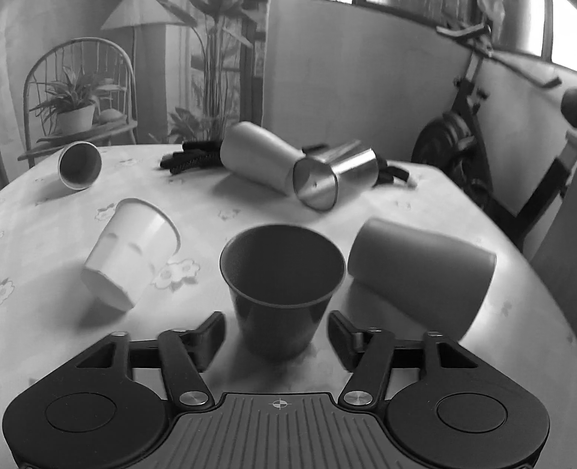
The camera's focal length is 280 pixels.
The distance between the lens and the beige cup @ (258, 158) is 33 cm.
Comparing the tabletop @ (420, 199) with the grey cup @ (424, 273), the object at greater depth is the tabletop.
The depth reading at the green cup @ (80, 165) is 33 cm.
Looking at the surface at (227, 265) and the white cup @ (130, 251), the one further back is the white cup @ (130, 251).
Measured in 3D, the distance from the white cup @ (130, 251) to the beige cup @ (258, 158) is 20 cm.
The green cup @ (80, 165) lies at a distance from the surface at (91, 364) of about 39 cm.
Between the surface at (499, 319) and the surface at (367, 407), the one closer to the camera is the surface at (367, 407).
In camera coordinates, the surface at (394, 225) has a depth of 20 cm.
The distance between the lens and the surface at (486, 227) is 34 cm.
